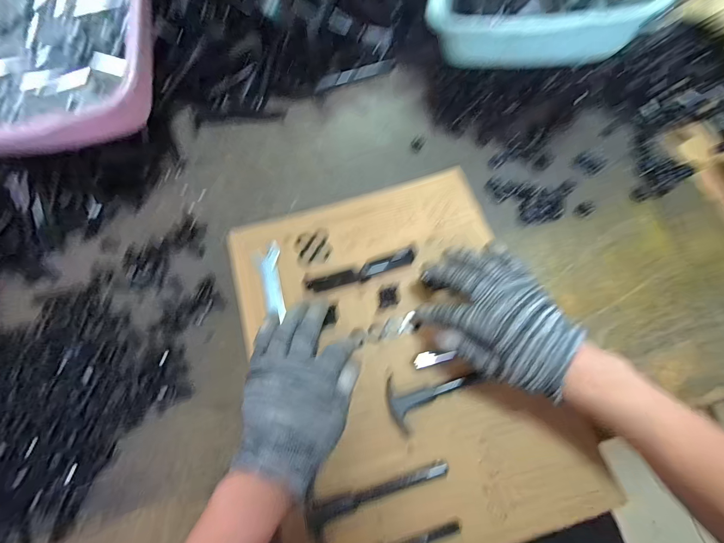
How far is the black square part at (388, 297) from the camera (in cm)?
34.7
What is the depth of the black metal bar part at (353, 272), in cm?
35.5
